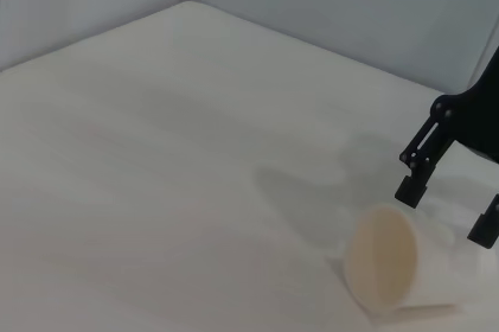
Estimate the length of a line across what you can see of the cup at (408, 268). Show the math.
Actual size ≈ 9.3 cm
Opposite edges: (352, 239), (468, 300)
Size in the image = √((468 - 352)² + (300 - 239)²) = 131 px
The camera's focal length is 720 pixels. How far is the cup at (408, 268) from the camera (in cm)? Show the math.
Depth = focal length × actual size / size in the image = 720 × 9.3 / 131 = 51.1 cm
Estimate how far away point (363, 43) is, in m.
0.90
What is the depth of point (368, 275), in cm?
49.5
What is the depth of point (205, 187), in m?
0.57
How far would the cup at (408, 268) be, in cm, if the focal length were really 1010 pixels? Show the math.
Depth = focal length × actual size / size in the image = 1010 × 9.3 / 131 = 71.7 cm
